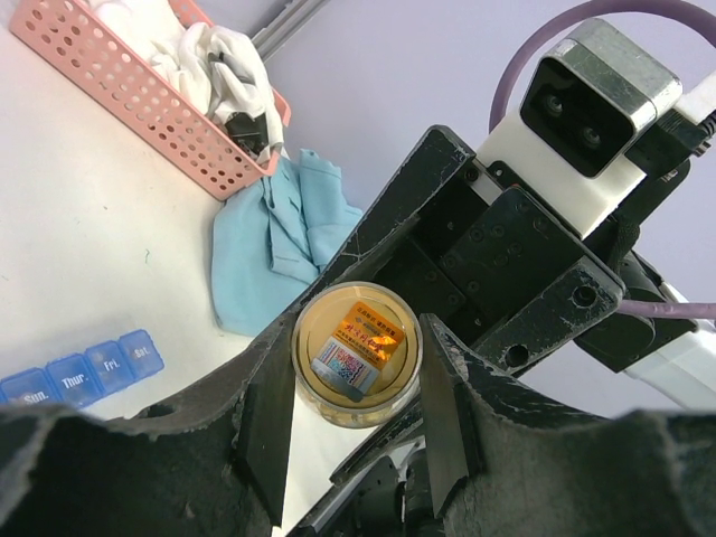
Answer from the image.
Operator: Is the camera more than 0.15 meters away from the spot at pixel (458,209)?
Robot: Yes.
Operator: Is the camera more than 0.47 meters away from the spot at pixel (655,273)?
Robot: No.
Operator: Is the camera more than 0.09 meters away from the spot at pixel (595,289)?
Robot: Yes.
Operator: Is the camera more than 2 meters away from the spot at pixel (552,365)?
Robot: No.
Operator: Is the camera more than 0.18 meters away from the spot at pixel (26,363)?
Robot: Yes.
Operator: Is the camera more than 0.06 meters away from the spot at pixel (271,395)?
Robot: Yes.
